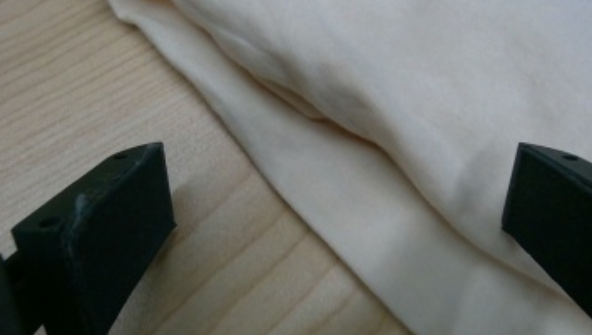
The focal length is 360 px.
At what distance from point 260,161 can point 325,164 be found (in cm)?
2.0

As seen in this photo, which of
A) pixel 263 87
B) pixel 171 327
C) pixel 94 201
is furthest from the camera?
pixel 263 87

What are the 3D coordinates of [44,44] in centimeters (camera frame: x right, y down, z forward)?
(-7.9, -3.8, 11.3)

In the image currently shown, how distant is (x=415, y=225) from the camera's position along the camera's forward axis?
0.106m

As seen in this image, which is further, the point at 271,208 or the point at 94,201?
the point at 271,208

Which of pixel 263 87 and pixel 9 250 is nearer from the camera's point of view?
pixel 9 250

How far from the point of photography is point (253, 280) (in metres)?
0.096

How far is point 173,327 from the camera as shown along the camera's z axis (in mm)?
90

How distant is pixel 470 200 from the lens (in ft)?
0.294

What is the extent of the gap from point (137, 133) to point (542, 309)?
126 millimetres

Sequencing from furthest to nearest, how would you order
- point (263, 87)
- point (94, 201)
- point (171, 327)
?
point (263, 87), point (171, 327), point (94, 201)

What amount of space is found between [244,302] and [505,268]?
74mm

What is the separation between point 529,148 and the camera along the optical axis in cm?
7.9

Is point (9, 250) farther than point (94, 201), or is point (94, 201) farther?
point (9, 250)

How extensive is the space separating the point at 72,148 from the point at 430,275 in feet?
0.349

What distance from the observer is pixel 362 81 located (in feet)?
0.317

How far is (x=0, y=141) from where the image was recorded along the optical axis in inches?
3.97

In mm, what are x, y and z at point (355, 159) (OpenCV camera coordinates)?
(18, -2, 111)

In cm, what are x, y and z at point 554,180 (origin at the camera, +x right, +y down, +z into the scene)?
(5.3, 0.3, 7.2)

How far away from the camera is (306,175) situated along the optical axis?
0.352ft

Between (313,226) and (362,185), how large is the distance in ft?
0.065

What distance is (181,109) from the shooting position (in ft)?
0.363

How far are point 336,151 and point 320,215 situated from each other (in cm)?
2.1
